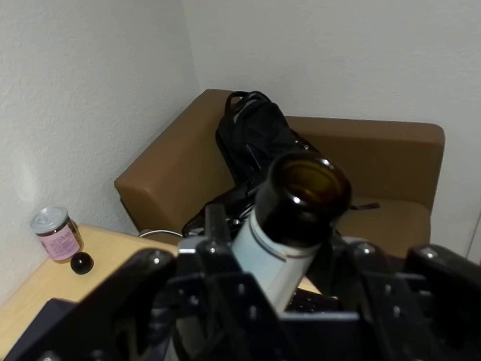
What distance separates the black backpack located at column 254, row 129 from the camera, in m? 1.133 metres
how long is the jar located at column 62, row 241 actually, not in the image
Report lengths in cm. 13.0 centimetres
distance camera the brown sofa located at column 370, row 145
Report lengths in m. 1.207 metres
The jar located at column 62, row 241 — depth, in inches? 34.3 inches
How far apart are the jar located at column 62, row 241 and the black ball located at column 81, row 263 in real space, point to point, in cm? 6.8 centimetres
